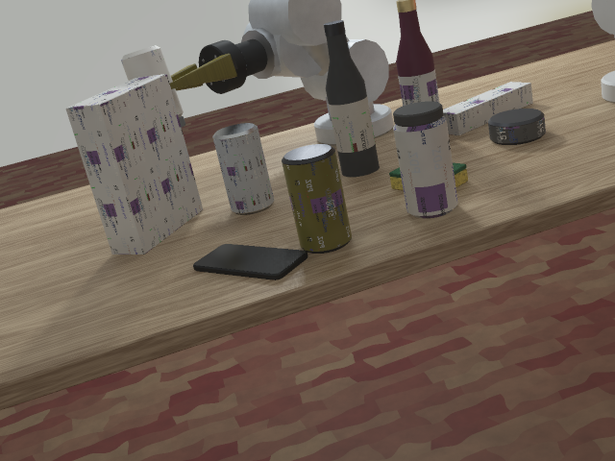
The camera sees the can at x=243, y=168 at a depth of 112 cm.
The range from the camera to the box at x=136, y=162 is 107 cm.
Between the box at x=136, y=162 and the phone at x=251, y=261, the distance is 23 cm.
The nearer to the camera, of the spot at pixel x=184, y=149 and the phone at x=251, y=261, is the phone at x=251, y=261.
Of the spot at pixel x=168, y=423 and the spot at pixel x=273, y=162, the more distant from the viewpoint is the spot at pixel x=168, y=423.
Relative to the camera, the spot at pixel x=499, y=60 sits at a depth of 526 cm.
